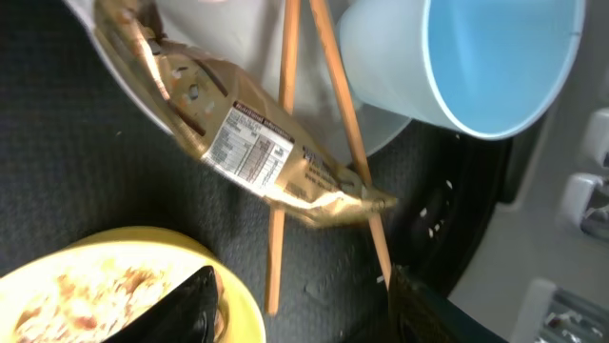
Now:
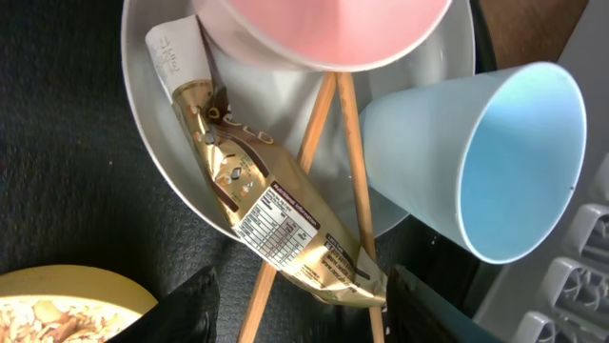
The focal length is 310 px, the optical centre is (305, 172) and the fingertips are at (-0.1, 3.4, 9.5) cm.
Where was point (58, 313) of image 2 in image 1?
[122, 271]
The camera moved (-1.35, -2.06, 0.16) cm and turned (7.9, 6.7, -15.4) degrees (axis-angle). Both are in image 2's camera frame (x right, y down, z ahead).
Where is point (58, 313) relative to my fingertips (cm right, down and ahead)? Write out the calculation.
Match in image 1: (122, 271)
Lens distortion: small
Without the rotation = (122, 271) rotated by (-7.9, -6.7, 15.4) degrees = (30, 265)
Parallax in y = 265 - 313 = -48 px
Pixels from centre = 265 - 172 = 93 px
Depth = (focal length * move down - pixels from centre * move ahead) / parallax = (310 * (-2.06) - 93 * 0.16) / (-48) = (-638.6 - 14.88) / (-48) = -653.48 / (-48) = 13.6 cm
Right of the camera ~ -11.0 cm
Down from the camera ~ 6.3 cm
Offset = (right, down, depth) - fingertips = (-11.0, 6.3, 13.6) - (-0.1, 3.4, 9.5) = (-10.9, 2.9, 4.1) cm
Would closing now pinch that exact spot? no
